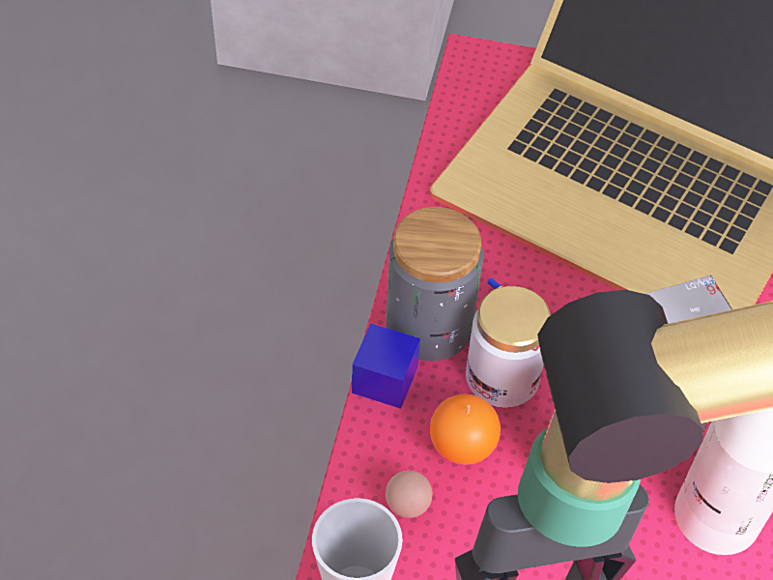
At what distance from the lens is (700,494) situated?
105.1 centimetres

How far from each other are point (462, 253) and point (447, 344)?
111 millimetres

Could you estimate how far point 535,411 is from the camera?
3.863ft

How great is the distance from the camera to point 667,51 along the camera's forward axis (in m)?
1.371

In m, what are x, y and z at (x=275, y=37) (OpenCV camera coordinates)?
(-0.202, -0.462, 2.298)

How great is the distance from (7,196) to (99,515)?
65.1cm

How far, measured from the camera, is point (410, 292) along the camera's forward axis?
3.684ft

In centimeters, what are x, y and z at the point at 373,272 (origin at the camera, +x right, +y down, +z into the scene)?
(-2.2, -3.0, 210.6)

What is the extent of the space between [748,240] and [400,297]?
0.395 meters

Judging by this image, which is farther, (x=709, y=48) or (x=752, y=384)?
(x=709, y=48)

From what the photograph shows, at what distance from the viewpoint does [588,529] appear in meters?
0.772

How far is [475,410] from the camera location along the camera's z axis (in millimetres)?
1109

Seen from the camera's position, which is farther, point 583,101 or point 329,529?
point 583,101

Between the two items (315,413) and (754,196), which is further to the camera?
(315,413)

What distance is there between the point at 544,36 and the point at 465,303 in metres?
0.427

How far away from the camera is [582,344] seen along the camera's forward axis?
71.3 centimetres

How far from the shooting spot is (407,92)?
2.336m
